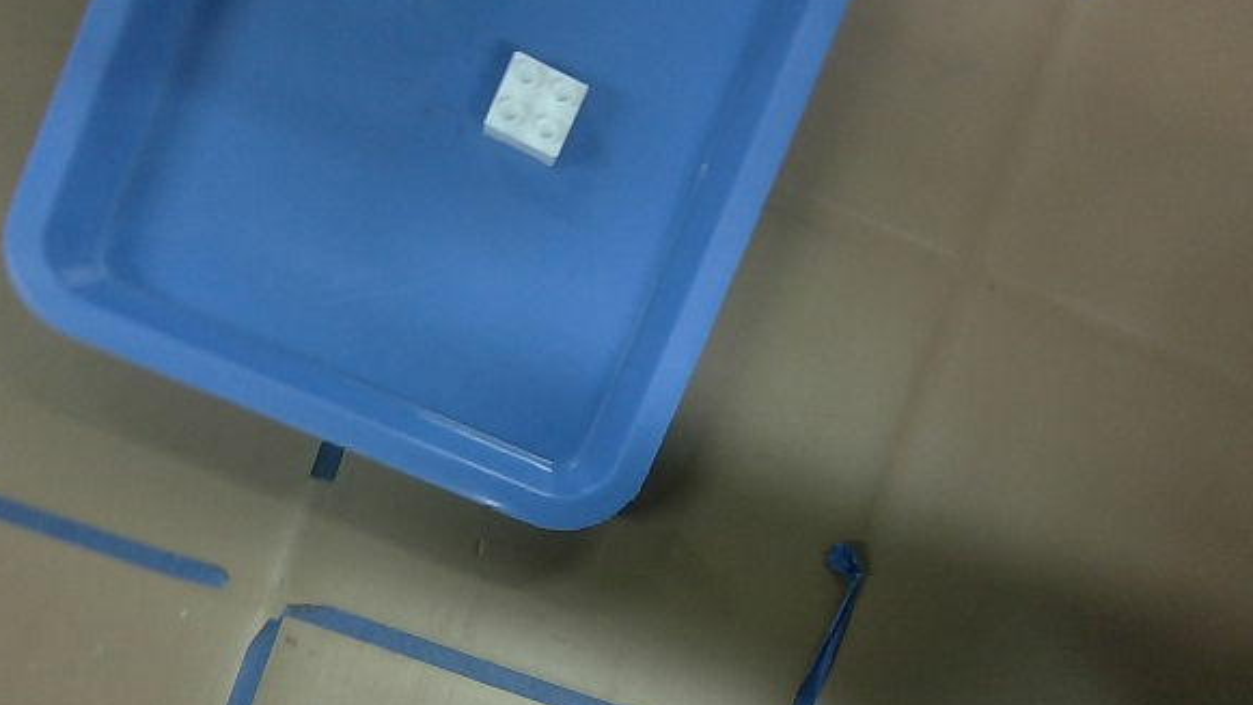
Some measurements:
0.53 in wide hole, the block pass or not no
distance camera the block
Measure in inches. 15.8 in
